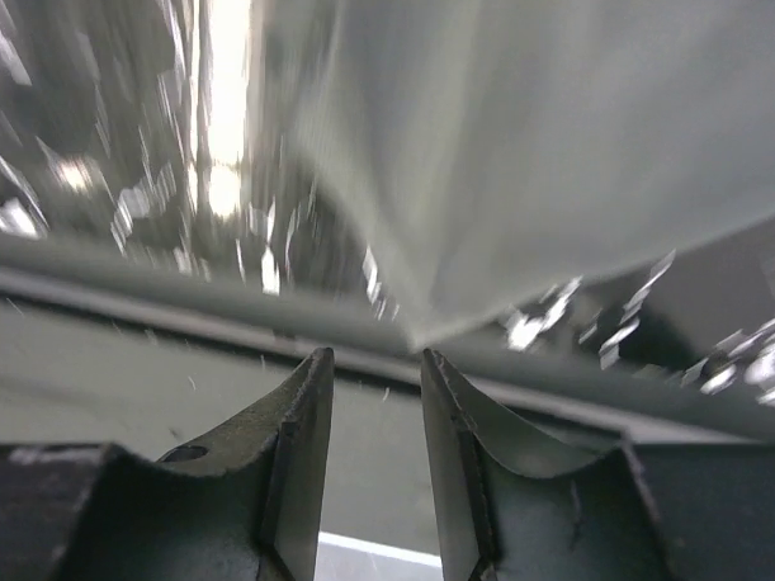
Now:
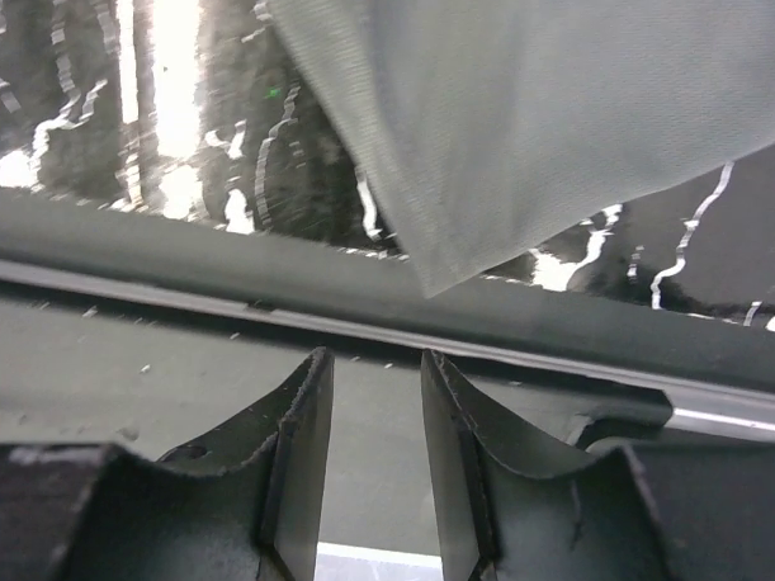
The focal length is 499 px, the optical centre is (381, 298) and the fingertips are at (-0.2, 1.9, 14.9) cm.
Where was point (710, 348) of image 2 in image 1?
[671, 392]
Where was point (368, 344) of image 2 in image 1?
[371, 373]
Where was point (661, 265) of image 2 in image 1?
[618, 325]
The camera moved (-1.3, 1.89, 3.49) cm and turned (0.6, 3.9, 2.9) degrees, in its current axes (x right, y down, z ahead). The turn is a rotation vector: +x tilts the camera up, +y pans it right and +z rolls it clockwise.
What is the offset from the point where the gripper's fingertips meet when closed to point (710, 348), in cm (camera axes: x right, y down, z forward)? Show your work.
Same point in image 1: (671, 392)
Lens distortion: small
Corrected for the turn = (671, 392) rotated by (-0.6, -3.9, -2.9) degrees = (632, 380)
Parallax in x = 632 - 710 = -78 px
Pixels from centre = 632 - 381 = 251 px
Depth = (focal length * move right - pixels from centre * move ahead) / parallax = (499 * (-1.3) - 251 * 3.49) / (-78) = (-648.7 - 875.99) / (-78) = -1524.69 / (-78) = 19.5 cm
Right of the camera ≈ 13.1 cm
Down from the camera ≈ 2.0 cm
From the fingertips = (right, down, depth) - fingertips = (13.1, 2.0, 19.5) - (-0.2, 1.9, 14.9) = (13.3, 0.1, 4.6) cm
Is that point where the fingertips would close? no
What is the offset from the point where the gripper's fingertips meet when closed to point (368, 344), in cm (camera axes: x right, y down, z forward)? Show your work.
Same point in image 1: (371, 373)
Lens distortion: small
Corrected for the turn = (371, 373) rotated by (-0.6, -3.9, -2.9) degrees = (341, 380)
Parallax in y = 380 - 344 = 36 px
Pixels from centre = 380 - 298 = 82 px
Depth = (focal length * move down - pixels from centre * move ahead) / parallax = (499 * 1.89 - 82 * 3.49) / 36 = (943.11 - 286.18) / 36 = 656.93 / 36 = 18.2 cm
Right of the camera = (x - centre x) * depth / focal length = (368 - 381) * 18.2 / 499 = -0.5 cm
Down from the camera = (y - centre y) * depth / focal length = (344 - 298) * 18.2 / 499 = 1.7 cm
From the fingertips = (right, down, depth) - fingertips = (-0.5, 1.7, 18.2) - (-0.2, 1.9, 14.9) = (-0.3, -0.2, 3.3) cm
Is that point where the fingertips would close? no
